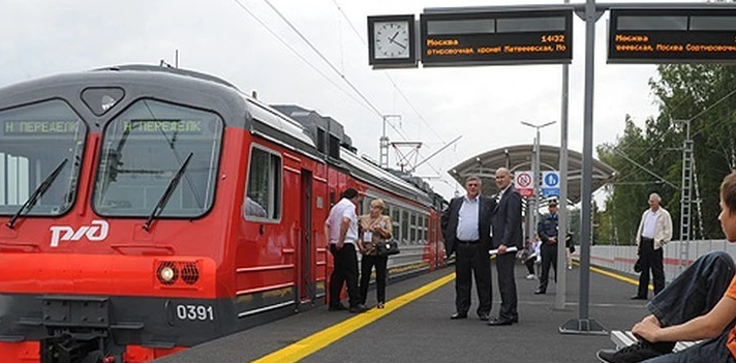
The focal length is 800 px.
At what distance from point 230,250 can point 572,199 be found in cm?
3536

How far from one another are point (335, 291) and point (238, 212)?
339cm

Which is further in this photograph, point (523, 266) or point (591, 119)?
point (523, 266)

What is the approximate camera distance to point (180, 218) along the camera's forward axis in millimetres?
6985

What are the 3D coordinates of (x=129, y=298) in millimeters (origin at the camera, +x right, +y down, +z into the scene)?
(-1986, 976, 6767)

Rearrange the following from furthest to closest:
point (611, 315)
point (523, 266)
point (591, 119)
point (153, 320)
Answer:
point (523, 266) > point (611, 315) > point (591, 119) > point (153, 320)

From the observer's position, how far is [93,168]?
7261 mm

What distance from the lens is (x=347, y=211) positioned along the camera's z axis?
400 inches

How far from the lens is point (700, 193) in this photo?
51.0 meters

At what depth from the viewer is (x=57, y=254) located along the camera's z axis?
6947mm

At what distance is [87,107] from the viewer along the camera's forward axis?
7376 mm

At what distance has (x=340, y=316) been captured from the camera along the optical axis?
9.57 m

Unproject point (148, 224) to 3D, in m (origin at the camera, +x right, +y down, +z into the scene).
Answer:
(-1.88, 0.37, 6.96)

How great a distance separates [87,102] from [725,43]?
275 inches

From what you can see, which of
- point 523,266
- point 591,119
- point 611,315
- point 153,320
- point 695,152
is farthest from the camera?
point 695,152

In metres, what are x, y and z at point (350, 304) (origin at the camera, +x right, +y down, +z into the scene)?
(-0.21, 1.55, 10.06)

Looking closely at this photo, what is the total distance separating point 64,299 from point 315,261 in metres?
3.94

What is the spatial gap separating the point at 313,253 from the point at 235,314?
10.1ft

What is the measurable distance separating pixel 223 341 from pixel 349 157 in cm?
622

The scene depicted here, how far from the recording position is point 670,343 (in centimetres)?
378

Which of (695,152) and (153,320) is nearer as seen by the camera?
(153,320)

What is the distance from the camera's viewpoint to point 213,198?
7029mm
